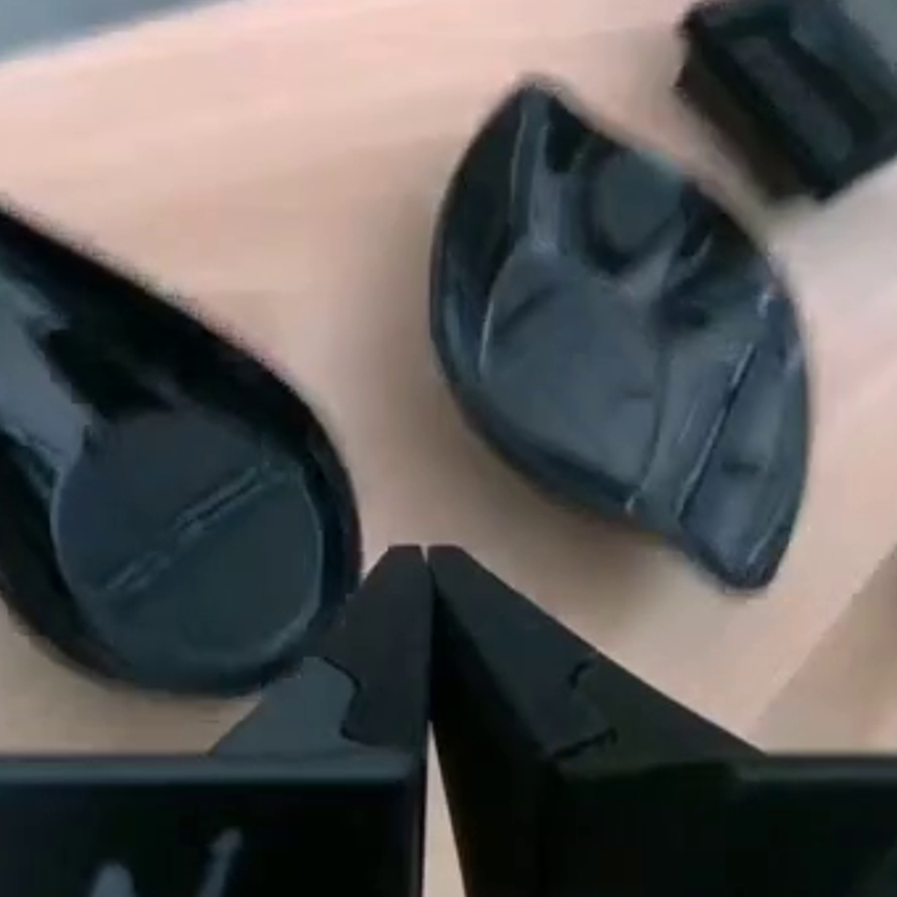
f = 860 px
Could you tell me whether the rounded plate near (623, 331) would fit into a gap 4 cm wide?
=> No
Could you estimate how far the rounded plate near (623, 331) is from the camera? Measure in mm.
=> ~168 mm
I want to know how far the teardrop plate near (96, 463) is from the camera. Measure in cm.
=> ~12.7 cm
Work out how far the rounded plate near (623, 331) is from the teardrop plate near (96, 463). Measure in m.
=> ~0.103 m
